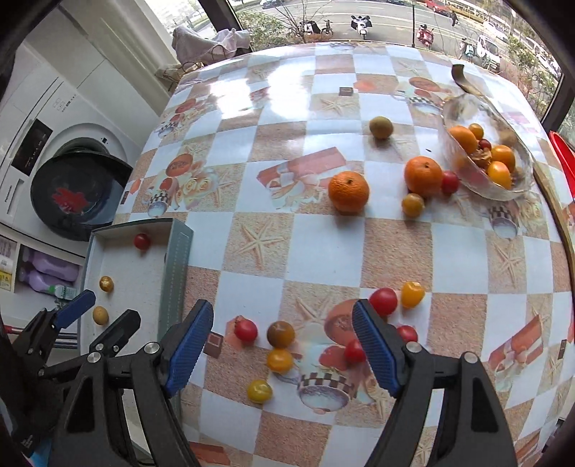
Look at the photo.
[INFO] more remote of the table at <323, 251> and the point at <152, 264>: the point at <152, 264>
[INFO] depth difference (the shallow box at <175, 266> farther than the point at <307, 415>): 5.4 centimeters
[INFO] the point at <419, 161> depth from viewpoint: 15.8 centimeters
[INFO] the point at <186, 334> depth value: 7.9 centimeters
